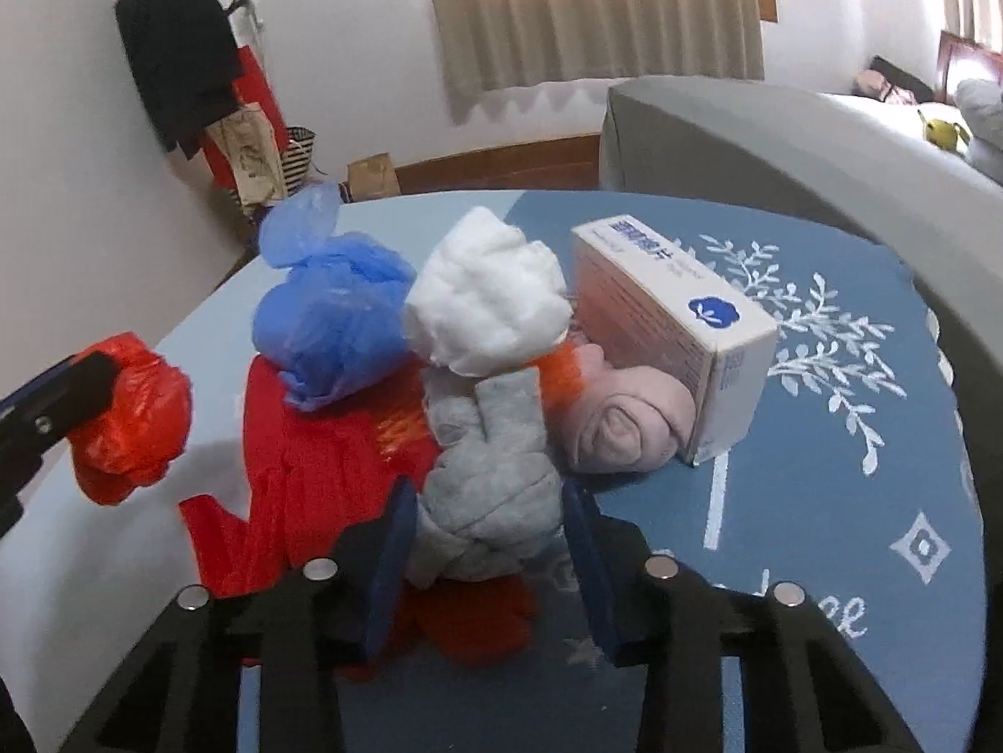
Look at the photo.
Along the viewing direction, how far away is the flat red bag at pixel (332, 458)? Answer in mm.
Roughly 136 mm
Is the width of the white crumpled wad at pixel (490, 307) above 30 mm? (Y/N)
Y
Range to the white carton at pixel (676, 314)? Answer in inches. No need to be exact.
Roughly 5 in
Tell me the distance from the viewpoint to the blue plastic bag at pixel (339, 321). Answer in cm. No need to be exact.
Roughly 13 cm
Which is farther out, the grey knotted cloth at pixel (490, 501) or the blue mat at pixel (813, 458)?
The blue mat
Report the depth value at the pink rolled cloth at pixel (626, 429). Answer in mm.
Roughly 124 mm
